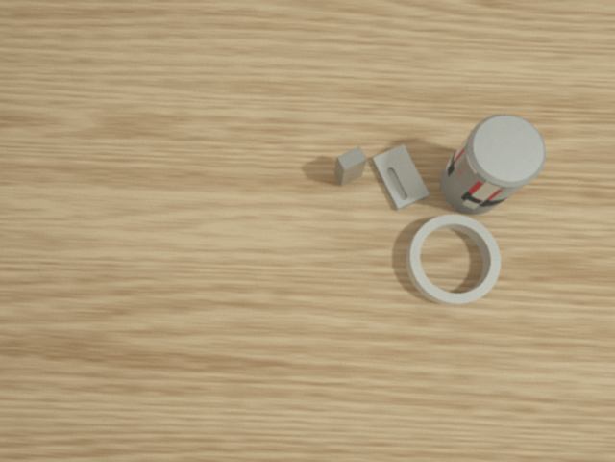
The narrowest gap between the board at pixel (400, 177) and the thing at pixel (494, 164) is 1.5 cm.
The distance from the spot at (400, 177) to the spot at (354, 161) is 7.3 cm.
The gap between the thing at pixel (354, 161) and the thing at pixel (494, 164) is 9.0 cm.
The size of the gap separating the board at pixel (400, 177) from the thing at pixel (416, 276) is 2.8 cm.
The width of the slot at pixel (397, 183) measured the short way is 0.8 cm.
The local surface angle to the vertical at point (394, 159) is 90 degrees.
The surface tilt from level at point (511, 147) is 0 degrees.
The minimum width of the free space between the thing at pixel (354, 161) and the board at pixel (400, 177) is 1.8 cm.
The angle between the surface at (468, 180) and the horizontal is 90 degrees.
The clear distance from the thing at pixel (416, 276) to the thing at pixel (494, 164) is 1.0 cm.
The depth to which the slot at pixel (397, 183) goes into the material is 0.5 cm.
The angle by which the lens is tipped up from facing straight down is 13 degrees.
